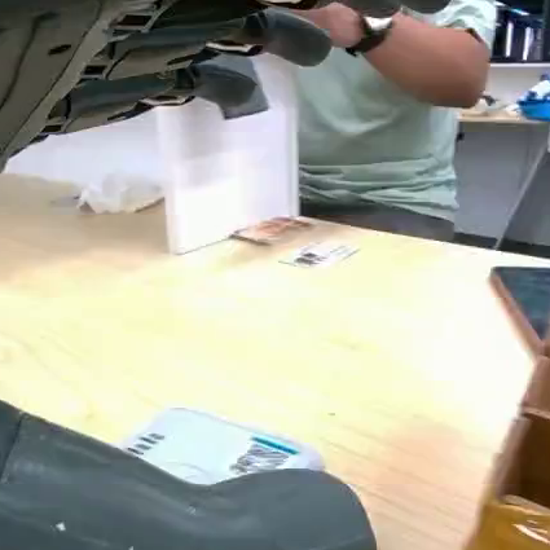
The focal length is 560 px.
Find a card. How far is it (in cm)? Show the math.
Pixel: (325, 253)
Edge pixels: (282, 260), (358, 249)
Span in pixels = sqrt((358 - 282)^2 + (260 - 249)^2) = 77 px
True span: about 8.2 cm
Distance = focal length * true span / span in pixels = 560 * 8.2 / 77 = 59.6 cm
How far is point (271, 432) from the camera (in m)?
0.28
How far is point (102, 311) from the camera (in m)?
0.43
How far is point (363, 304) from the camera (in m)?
0.45
